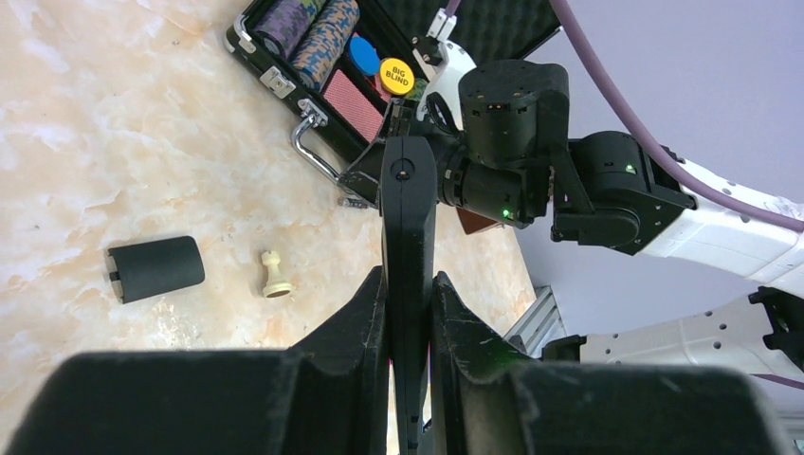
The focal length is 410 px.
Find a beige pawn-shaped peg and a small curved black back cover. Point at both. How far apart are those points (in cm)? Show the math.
Beige pawn-shaped peg: pixel (277, 288), depth: about 34.2 cm
Small curved black back cover: pixel (160, 265), depth: about 29.0 cm
Difference across the image: about 7.1 cm
Depth difference = 34.2 - 29.0 = 5.2 cm
Total distance = sqrt(difference across the image^2 + depth difference^2) = sqrt(7.1^2 + 5.2^2) = 8.8 cm
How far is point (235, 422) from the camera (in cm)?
3.4
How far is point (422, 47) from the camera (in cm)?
33.6
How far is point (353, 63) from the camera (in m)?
0.501
